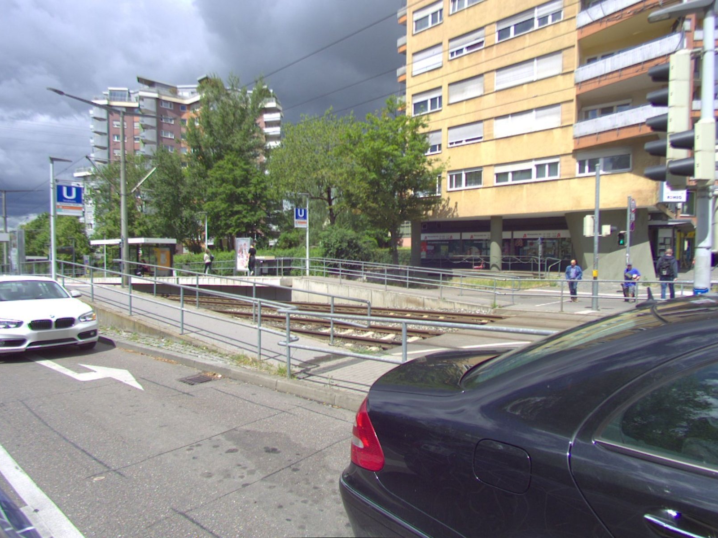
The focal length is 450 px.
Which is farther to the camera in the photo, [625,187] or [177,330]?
[625,187]

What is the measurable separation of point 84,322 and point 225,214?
4849 centimetres

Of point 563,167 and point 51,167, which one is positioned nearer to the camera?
point 51,167

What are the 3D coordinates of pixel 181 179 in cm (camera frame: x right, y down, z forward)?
(-2224, -1096, 5520)

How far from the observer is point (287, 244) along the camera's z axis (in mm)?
55140

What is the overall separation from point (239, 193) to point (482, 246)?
31.0 meters

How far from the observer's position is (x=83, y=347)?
8.32 metres

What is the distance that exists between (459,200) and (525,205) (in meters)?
4.27

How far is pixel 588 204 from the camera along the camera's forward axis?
23735 millimetres

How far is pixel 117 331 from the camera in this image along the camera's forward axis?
9828 mm

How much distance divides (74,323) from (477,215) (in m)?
24.2

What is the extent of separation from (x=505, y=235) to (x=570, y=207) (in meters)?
6.54

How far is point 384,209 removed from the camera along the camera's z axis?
88.7ft

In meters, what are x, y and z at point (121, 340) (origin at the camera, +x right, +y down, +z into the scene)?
(-4.68, 1.37, 8.66)

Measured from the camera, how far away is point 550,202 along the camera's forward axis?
2507 centimetres

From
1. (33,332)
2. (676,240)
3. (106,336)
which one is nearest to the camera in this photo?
(33,332)

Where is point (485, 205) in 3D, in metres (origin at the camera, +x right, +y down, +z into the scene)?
(7.76, -3.81, 27.67)

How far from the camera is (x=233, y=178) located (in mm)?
52653

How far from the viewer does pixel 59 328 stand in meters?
7.42

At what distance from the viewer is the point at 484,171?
27712 mm

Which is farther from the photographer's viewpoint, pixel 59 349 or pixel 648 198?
pixel 648 198

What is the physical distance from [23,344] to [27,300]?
4.16 ft

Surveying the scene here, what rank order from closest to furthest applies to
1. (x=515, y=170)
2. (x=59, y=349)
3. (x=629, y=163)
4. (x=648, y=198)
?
(x=59, y=349) → (x=648, y=198) → (x=629, y=163) → (x=515, y=170)
